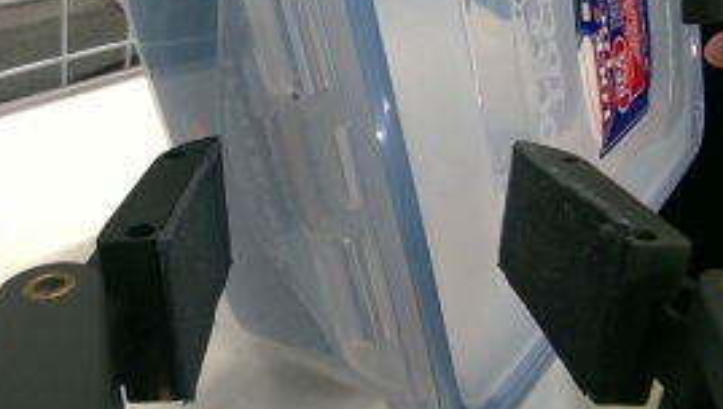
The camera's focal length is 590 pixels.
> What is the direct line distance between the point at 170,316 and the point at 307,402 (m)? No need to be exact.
0.29 m
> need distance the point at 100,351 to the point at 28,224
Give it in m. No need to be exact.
0.37 m
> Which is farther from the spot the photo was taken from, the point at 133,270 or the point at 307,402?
The point at 307,402
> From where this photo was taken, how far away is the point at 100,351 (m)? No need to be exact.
0.06 m
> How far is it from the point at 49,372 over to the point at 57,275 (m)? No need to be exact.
0.02 m
